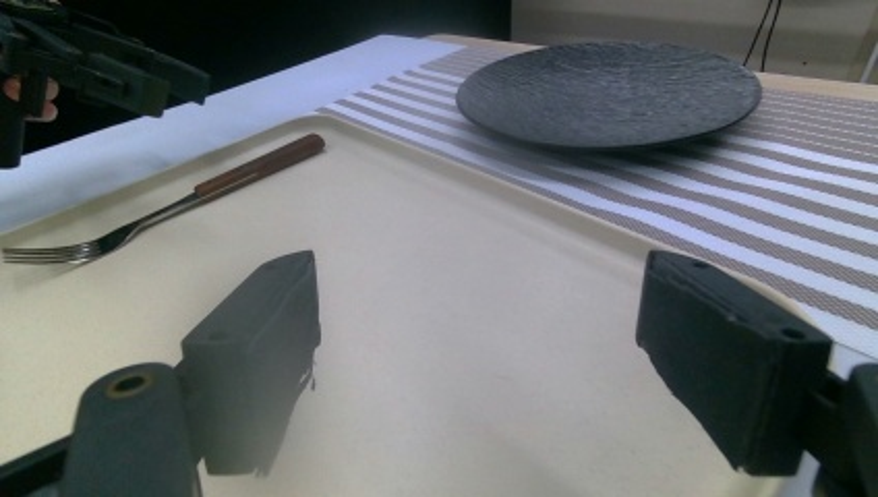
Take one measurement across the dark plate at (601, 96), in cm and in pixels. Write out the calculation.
Physical size ≈ 20.0 cm
Opposite edges: (458, 95), (761, 95)
Size in the image = 761 - 458 = 303 px
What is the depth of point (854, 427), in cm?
5.7
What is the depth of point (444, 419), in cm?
15.8
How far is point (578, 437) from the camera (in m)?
0.146
